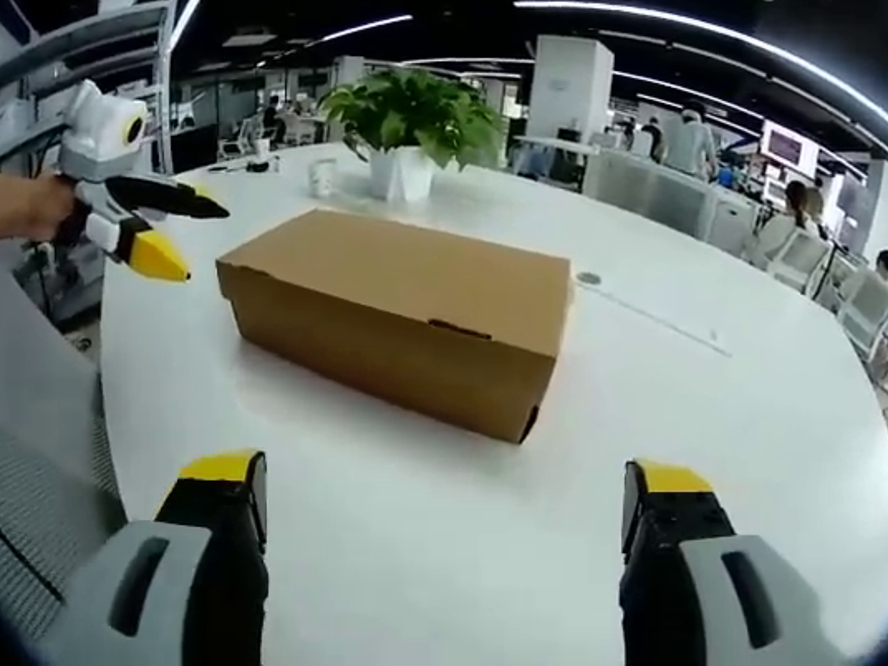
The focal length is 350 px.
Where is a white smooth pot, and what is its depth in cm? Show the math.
Pixel: (401, 173)
Opposite edges: (371, 174), (433, 174)
Size in the image = 433 − 371 = 62 px
True size ≈ 13.7 cm
Depth = focal length × true size ÷ size in the image = 350 × 13.7 ÷ 62 = 77.3 cm
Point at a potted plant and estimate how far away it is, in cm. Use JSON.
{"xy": [419, 120], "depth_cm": 63.5}
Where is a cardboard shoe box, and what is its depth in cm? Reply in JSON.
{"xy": [441, 325], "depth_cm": 21.2}
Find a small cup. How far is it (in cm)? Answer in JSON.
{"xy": [320, 173], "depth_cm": 73.8}
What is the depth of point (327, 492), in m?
0.195
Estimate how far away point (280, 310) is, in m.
0.266
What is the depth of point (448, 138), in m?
0.665
